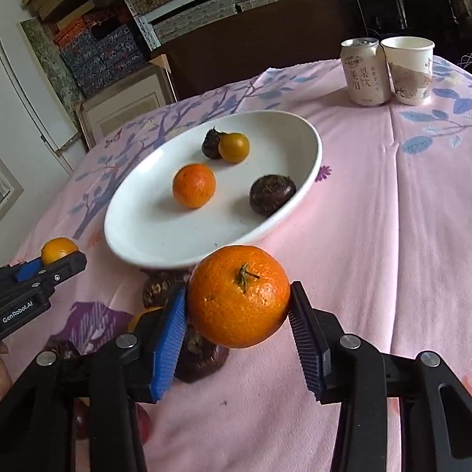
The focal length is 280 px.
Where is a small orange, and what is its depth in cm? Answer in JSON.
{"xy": [238, 288], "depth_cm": 10.2}
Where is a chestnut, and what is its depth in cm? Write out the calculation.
Position in the image: (272, 192)
Opposite edges: (251, 208), (288, 177)
Size in pixels = √((288 − 251)² + (208 − 177)²) = 48 px
Physical size ≈ 4.3 cm
Distance = focal length × physical size ÷ size in pixels = 280 × 4.3 ÷ 48 = 25.1 cm
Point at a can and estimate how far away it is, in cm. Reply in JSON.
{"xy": [362, 55], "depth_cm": 28.7}
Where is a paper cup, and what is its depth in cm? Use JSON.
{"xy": [407, 53], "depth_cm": 24.5}
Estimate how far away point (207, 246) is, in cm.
25.0
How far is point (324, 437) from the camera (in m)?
0.12
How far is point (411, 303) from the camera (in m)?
0.15
